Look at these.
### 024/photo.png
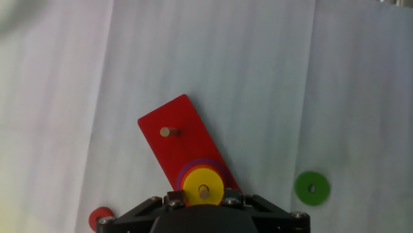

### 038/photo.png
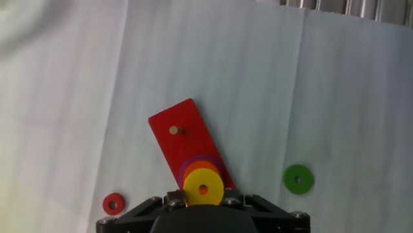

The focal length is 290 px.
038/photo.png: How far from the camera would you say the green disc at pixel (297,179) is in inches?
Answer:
13.7
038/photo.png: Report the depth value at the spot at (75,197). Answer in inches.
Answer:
13.5
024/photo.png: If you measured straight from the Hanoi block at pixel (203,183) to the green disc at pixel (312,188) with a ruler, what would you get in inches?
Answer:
4.6
